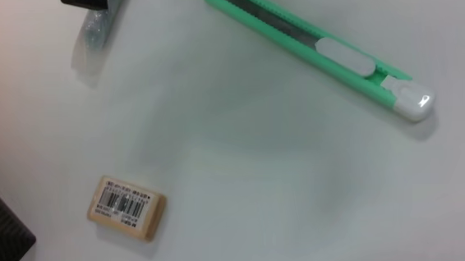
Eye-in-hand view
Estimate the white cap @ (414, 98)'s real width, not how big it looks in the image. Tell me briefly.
0.6 inches
